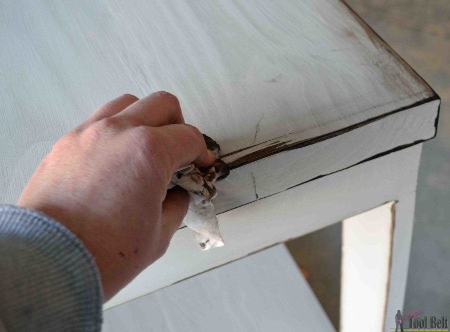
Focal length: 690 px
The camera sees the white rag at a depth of 41.4 centimeters.
